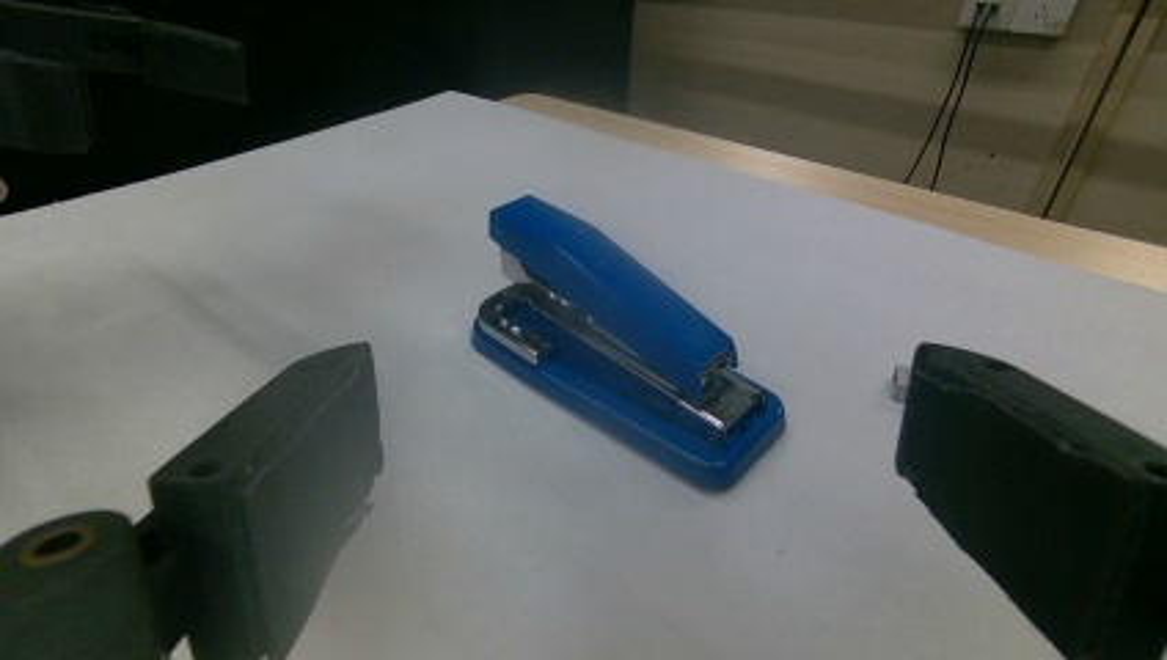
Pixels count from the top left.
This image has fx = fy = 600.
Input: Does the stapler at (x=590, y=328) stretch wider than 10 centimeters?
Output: No.
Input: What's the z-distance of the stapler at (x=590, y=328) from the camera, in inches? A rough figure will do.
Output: Roughly 9 inches from the viewpoint.
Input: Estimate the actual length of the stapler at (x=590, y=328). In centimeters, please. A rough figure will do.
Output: It measures roughly 13 centimeters.
